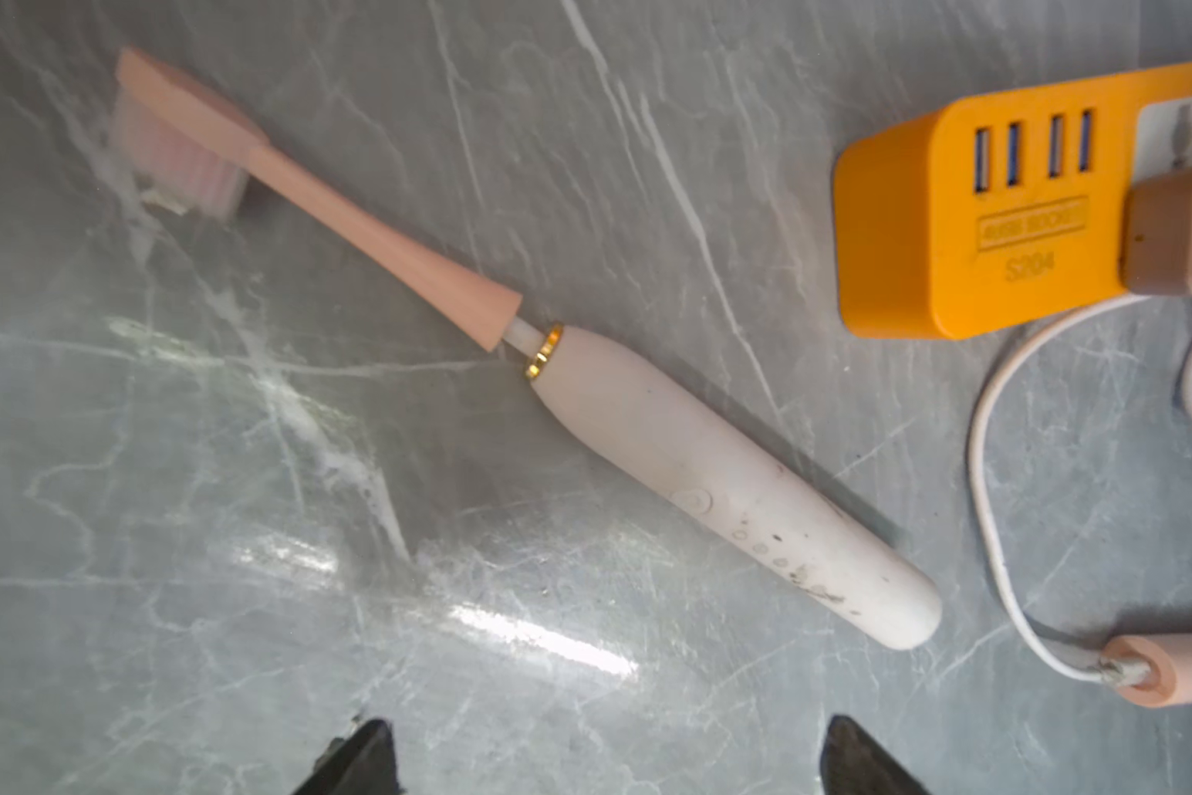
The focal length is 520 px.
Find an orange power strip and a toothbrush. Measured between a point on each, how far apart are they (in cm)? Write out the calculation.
Orange power strip: at (980, 201), depth ≈ 11.9 cm
Toothbrush: at (183, 134), depth ≈ 9.0 cm
Gap across the image ≈ 15.9 cm
Depth gap = 11.9 - 9.0 = 2.9 cm
Straight-line distance = √(gap across the image² + depth gap²) = √(15.9² + 2.9²) = 16.2 cm
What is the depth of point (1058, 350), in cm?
17.4
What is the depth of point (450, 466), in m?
0.128
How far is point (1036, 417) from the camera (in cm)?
17.8
